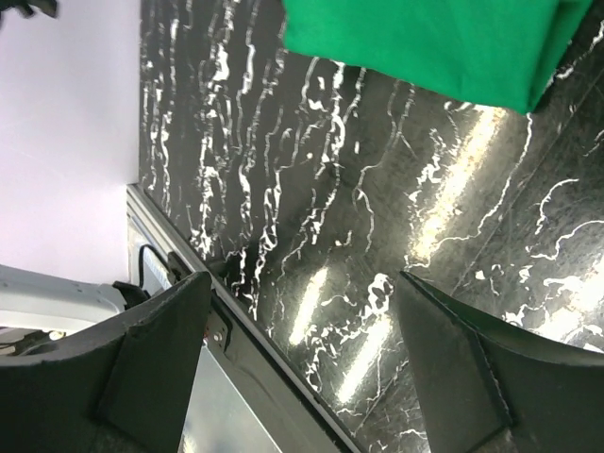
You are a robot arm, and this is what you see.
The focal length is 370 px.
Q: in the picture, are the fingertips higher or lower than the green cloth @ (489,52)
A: lower
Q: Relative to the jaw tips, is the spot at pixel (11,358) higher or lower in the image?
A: lower
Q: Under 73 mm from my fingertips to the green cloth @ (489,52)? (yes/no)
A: no
